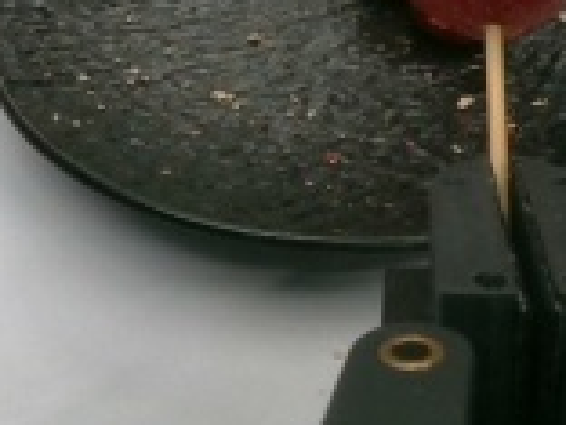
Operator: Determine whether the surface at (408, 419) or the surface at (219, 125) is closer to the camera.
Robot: The closer one is the surface at (408, 419).
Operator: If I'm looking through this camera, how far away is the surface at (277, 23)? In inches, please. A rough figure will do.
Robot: 10 inches or so.
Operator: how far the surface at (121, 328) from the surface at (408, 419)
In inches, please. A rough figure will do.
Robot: 5 inches
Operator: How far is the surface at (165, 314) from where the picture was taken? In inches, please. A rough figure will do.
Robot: Approximately 8 inches.
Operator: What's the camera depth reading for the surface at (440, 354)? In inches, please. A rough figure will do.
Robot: 3 inches, roughly.
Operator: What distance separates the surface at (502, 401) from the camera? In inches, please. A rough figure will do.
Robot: That's 3 inches.
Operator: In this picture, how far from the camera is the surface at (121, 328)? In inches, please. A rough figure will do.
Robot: Roughly 8 inches.
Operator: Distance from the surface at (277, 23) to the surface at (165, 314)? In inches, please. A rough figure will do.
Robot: ~4 inches
